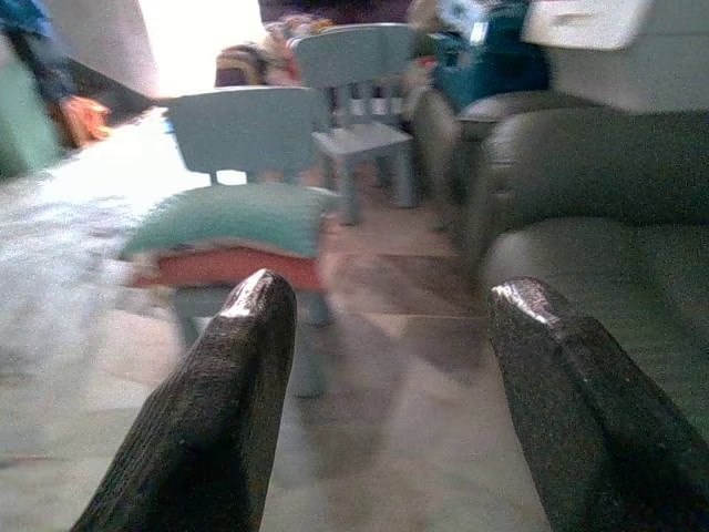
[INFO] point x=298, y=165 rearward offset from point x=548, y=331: 103 cm
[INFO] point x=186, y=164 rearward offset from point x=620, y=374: 106 cm
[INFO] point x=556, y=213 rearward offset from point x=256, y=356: 77 cm
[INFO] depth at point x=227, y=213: 94 cm
